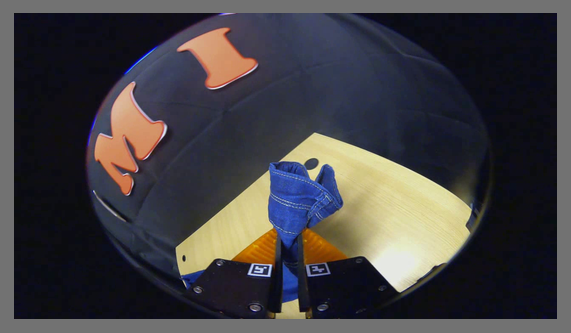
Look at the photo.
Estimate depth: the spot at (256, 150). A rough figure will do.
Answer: Approximately 48 centimetres.
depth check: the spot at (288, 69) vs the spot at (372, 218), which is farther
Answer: The spot at (288, 69).
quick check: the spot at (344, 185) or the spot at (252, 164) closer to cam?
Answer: The spot at (344, 185).
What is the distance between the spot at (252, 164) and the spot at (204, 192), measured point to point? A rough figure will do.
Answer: Approximately 24 centimetres.
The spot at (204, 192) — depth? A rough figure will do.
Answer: Approximately 46 centimetres.
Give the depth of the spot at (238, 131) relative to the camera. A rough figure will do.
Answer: Approximately 41 centimetres.
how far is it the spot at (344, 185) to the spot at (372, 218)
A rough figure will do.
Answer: Approximately 8 centimetres.
